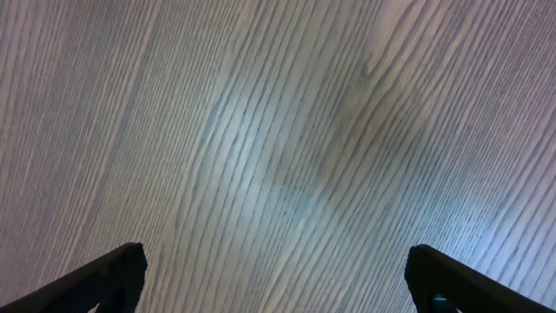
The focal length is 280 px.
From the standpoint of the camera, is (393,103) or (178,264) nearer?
(393,103)

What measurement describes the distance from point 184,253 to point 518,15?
0.38 meters

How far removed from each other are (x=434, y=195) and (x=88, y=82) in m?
0.36

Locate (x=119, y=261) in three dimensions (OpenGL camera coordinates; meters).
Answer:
(-0.045, -0.030, -0.080)

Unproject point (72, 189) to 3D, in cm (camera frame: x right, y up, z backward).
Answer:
(-22.0, -3.6, -30.2)

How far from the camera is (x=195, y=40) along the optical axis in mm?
274

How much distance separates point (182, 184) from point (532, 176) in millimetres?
328

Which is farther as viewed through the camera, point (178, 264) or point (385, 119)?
point (178, 264)

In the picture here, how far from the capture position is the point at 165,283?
300mm

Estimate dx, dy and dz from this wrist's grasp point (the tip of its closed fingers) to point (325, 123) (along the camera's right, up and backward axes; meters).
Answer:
(0.047, 0.065, -0.173)

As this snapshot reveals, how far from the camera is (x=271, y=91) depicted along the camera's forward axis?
0.887ft

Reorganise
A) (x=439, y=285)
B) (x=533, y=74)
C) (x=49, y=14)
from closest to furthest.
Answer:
(x=439, y=285), (x=533, y=74), (x=49, y=14)

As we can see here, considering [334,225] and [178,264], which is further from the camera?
[178,264]

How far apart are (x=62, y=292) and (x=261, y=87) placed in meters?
0.23

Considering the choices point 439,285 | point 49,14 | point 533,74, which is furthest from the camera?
point 49,14

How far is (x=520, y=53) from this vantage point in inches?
9.61

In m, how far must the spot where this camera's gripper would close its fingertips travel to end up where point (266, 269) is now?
0.21

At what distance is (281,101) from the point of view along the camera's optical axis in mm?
270

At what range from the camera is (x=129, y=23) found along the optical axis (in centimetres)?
28.0

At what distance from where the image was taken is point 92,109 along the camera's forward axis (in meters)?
0.29

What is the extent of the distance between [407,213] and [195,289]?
0.23 meters

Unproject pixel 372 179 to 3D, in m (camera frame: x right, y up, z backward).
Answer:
(0.092, -0.023, -0.267)

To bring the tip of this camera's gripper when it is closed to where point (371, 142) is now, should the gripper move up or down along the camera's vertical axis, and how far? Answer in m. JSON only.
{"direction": "up", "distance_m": 0.047}

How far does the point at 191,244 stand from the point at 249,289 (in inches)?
3.00

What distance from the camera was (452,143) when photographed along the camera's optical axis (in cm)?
25.6

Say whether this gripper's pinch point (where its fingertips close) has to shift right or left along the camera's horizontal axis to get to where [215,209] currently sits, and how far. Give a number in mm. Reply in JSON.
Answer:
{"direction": "left", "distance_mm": 61}

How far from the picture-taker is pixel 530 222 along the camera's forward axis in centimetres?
25.4
